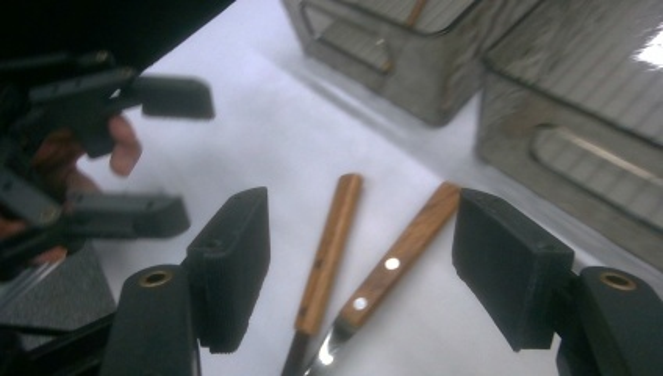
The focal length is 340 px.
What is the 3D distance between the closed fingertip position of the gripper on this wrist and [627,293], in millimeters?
71

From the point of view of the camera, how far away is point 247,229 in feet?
0.236

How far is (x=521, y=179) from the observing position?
0.621ft

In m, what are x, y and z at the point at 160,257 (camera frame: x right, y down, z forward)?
(-0.122, 0.050, 0.241)

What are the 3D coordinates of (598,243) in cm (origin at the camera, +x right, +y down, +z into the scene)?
(13.6, 2.8, 17.2)

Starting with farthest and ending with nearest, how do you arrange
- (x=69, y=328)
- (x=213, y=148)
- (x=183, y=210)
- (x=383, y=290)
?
1. (x=69, y=328)
2. (x=213, y=148)
3. (x=383, y=290)
4. (x=183, y=210)

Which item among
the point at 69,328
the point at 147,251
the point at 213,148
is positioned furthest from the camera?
the point at 69,328

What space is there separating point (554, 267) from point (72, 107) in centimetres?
21.3

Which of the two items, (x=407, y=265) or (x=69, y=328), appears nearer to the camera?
(x=407, y=265)

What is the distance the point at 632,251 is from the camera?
0.530ft

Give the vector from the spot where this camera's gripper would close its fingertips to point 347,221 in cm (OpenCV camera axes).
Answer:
(0.1, 1.4, 9.2)

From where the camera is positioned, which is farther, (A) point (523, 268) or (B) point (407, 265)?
(B) point (407, 265)

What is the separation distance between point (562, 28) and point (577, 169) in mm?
81

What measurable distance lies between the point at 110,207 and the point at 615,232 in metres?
0.224

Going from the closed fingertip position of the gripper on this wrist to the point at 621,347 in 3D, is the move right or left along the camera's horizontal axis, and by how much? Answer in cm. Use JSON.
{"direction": "right", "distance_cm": 3.1}

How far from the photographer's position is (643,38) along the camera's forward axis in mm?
216

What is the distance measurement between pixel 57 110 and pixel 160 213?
0.299 feet

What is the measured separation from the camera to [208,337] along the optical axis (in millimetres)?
66

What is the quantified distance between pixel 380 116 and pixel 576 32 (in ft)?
0.439

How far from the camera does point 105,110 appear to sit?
183mm

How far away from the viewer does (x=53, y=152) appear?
19.7 centimetres

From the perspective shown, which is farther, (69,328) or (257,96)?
(69,328)

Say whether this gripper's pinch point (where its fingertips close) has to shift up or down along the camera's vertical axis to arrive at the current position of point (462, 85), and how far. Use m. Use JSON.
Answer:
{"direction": "up", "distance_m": 0.070}

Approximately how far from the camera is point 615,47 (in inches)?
8.57

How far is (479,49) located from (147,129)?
0.910ft

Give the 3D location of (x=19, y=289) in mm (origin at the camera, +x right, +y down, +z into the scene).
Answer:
(-1019, 330, 1106)

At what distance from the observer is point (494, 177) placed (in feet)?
0.664
